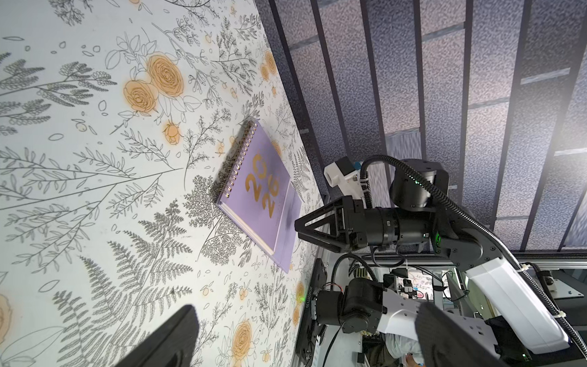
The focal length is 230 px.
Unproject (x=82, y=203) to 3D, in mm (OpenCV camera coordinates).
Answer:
(-151, 14, 170)

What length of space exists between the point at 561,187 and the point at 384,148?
1.385 feet

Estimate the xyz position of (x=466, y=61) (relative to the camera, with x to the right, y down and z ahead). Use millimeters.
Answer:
(345, -227, 432)

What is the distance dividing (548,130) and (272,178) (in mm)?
593

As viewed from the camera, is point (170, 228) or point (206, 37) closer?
point (170, 228)

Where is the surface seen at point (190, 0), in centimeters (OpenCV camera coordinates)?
(-12.5, -21.0, 28.5)

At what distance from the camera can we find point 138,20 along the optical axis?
0.729 ft

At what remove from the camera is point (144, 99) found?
0.218 meters

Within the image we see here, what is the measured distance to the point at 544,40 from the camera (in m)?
0.383

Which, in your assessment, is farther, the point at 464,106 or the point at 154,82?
the point at 464,106

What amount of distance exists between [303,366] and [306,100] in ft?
1.802

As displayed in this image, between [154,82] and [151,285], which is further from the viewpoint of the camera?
[154,82]

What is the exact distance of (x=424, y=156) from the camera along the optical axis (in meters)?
0.564

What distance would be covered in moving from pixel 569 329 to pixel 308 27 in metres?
0.642

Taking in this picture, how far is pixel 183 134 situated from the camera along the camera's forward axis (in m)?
0.252

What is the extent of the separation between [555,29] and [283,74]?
514 millimetres

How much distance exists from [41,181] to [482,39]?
0.630 m

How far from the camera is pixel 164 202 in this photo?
0.225m

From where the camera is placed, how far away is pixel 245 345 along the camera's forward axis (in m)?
0.302

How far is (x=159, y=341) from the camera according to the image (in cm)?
7.8

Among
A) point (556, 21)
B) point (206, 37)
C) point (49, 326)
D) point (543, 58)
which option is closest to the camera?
point (49, 326)

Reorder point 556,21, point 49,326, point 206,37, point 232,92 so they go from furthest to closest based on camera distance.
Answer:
point 556,21 > point 232,92 > point 206,37 > point 49,326

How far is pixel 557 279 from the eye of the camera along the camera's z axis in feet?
2.111
